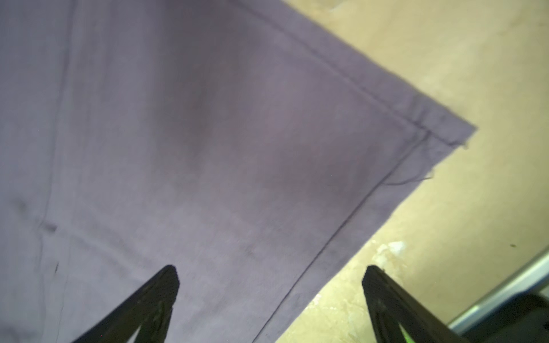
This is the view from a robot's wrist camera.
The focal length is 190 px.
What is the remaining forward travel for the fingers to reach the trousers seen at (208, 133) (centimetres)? Roughly 7.2 centimeters.
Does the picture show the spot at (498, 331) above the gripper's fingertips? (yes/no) No.
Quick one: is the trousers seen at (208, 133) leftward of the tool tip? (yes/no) Yes.
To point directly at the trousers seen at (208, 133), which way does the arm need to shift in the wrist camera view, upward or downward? Up.
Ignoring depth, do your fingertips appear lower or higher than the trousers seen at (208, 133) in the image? Lower.
